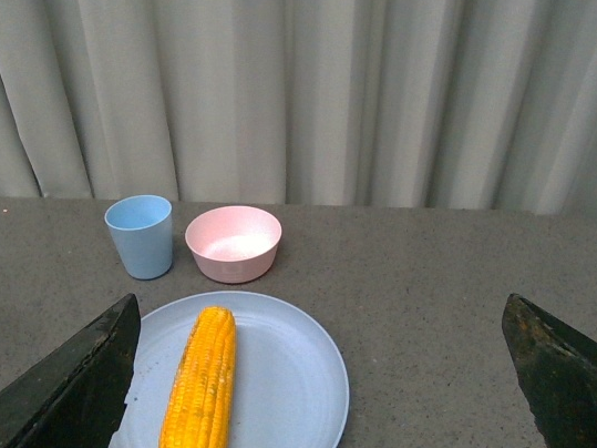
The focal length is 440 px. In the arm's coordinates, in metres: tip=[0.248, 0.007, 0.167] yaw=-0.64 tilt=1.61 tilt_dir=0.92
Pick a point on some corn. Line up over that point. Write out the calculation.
Corn: at (202, 387)
Spot straight below the gripper: below the image
Error right in the image ≈ -0.072 m
Error up in the image ≈ 0.162 m
Image right, in the arm's axes = (cos(yaw), sin(yaw)) = (cos(-0.64), sin(-0.64)) = (0.802, -0.597)
Image up, in the arm's axes = (-sin(yaw), cos(yaw)) = (0.597, 0.802)
Move = error right × image right + error up × image up = -0.072 × (0.802, -0.597) + 0.162 × (0.597, 0.802) = (0.039, 0.173) m
New position = tip + move = (0.248, 0.007) + (0.039, 0.173) = (0.287, 0.180) m
Distance to move = √(0.039² + 0.173²) = 0.177 m
Already lined up (within 0.02 m)? 0.177 ≥ 0.02, so no
